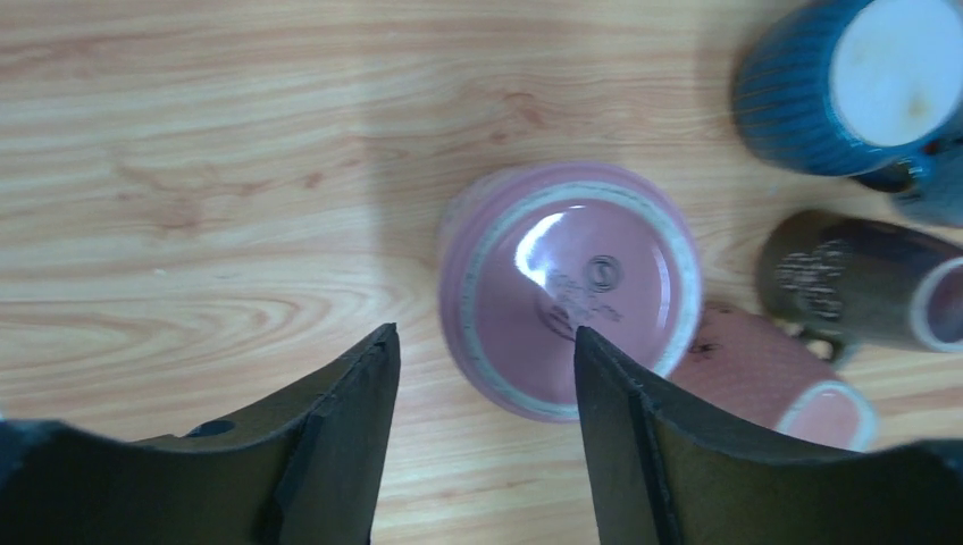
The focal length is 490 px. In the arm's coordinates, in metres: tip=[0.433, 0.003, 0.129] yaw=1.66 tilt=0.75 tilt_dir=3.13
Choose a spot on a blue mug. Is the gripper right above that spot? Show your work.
Blue mug: pixel (827, 124)
Spot straight below the gripper: (485, 334)
Offset right in the image ≈ 0.151 m
Offset up in the image ≈ 0.077 m
Image right, in the arm's axes = (cos(yaw), sin(yaw)) = (cos(1.66), sin(1.66)) = (-0.089, 0.996)
Image up, in the arm's axes = (-sin(yaw), cos(yaw)) = (-0.996, -0.089)
Move = offset right · image right + offset up · image up = 0.151 · (-0.089, 0.996) + 0.077 · (-0.996, -0.089) = (-0.090, 0.144) m
Target = tip + move = (0.433, 0.003) + (-0.090, 0.144) = (0.343, 0.147) m
Distance to move = √((-0.090)² + 0.144²) = 0.170 m
Lined up (within 0.02 m)? 0.170 ≥ 0.02, so no
